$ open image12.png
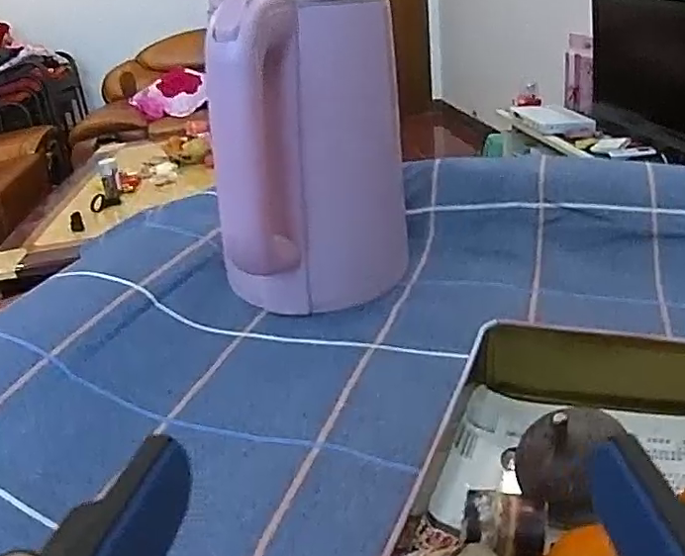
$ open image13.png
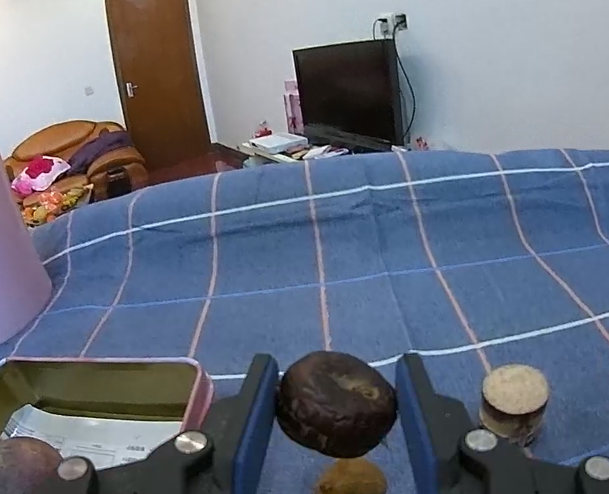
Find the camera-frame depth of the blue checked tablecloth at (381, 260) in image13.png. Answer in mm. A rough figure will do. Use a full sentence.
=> In camera coordinates, the blue checked tablecloth at (381, 260) in image13.png has a depth of 313 millimetres.
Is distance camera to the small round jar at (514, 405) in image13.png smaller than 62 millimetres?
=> No.
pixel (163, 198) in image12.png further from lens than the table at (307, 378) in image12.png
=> Yes.
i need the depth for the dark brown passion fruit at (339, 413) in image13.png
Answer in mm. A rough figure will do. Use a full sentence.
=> Measured from the camera, the dark brown passion fruit at (339, 413) in image13.png is 101 millimetres away.
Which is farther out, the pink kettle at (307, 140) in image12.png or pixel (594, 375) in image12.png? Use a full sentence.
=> Comparing pixel (594, 375) in image12.png and the pink kettle at (307, 140) in image12.png, the more distant object is the pink kettle at (307, 140) in image12.png.
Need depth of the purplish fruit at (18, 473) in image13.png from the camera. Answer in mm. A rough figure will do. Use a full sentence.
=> Measured from the camera, the purplish fruit at (18, 473) in image13.png is 123 millimetres away.
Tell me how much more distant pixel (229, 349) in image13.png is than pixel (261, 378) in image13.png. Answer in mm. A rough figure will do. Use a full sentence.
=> The difference in camera distance, pixel (229, 349) in image13.png minus pixel (261, 378) in image13.png, is 143 millimetres.
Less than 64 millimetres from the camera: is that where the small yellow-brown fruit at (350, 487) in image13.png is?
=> No.
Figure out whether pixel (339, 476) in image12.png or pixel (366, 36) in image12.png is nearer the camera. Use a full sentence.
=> Weighing pixel (366, 36) in image12.png against pixel (339, 476) in image12.png for camera distance, the nearer is pixel (339, 476) in image12.png.
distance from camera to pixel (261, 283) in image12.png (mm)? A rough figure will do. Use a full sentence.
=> Pixel (261, 283) in image12.png has a depth from the camera of 404 millimetres.
